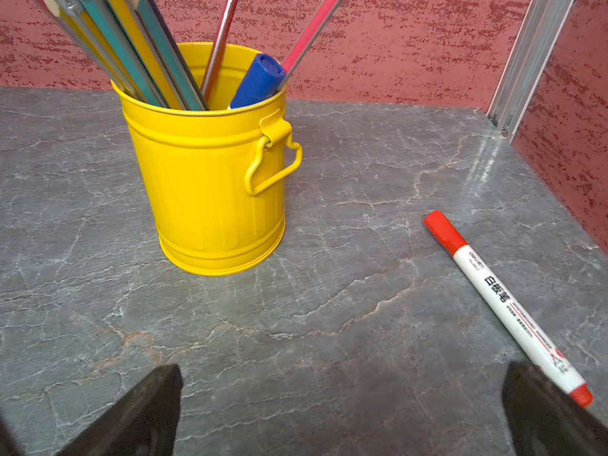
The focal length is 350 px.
[INFO] jaw tip to the red-capped marker located at (504, 304) distance: 170 mm
